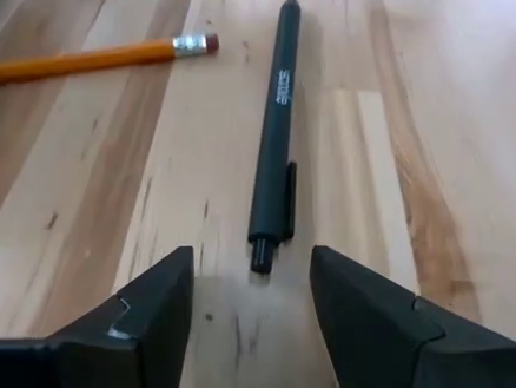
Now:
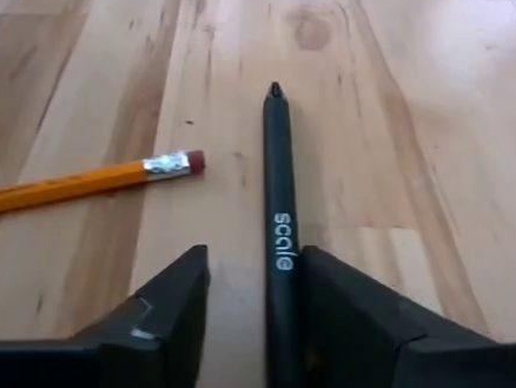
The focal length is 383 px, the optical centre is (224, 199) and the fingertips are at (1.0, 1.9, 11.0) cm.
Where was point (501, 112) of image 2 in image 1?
[462, 20]
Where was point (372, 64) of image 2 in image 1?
out of view
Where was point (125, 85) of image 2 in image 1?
out of view
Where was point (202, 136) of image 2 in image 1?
[217, 31]
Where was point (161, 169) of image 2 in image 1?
[186, 46]
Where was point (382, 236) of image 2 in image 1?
[351, 96]
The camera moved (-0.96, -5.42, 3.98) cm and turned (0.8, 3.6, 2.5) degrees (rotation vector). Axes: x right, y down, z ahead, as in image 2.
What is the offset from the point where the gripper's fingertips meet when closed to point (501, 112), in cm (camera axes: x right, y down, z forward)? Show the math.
Same point in image 1: (462, 20)
Lens distortion: small
With the camera's turn undone = (462, 20) rotated by (-0.8, -3.6, -2.5) degrees = (421, 23)
Shift in y = 23 − 112 = -89 px
Pixels from centre = 23 − 199 = -176 px
Depth = (focal length × move down − pixels from centre × move ahead) / shift = (383 × (-5.42) − (-176) × 3.98) / (-89) = (-2075.86 − (-700.48)) / (-89) = -1375.38 / (-89) = 15.5 cm
Right of the camera = (x − centre x) × depth / focal length = (501 − 224) × 15.5 / 383 = 11.2 cm
Down from the camera = (y − centre y) × depth / focal length = (112 − 199) × 15.5 / 383 = -3.5 cm
From the fingertips = (right, down, depth) − fingertips = (11.2, -3.5, 15.5) − (1.0, 1.9, 11.0) = (10.2, -5.4, 4.5) cm
Between the fingers? no
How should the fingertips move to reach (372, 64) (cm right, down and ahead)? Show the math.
Same point in image 1: out of view, so can't triangulate
Depth by eye ≈ 16.9 cm
Right of the camera = (x − centre x) × depth / focal length = (372 − 224) × 16.9 / 383 = 6.5 cm
Down from the camera = (y − centre y) × depth / focal length = (64 − 199) × 16.9 / 383 = -6.0 cm
From the fingertips = (right, down, depth) − fingertips = (6.5, -6.0, 16.9) − (1.0, 1.9, 11.0) = (5.5, -7.9, 5.9) cm
Between the fingers? no
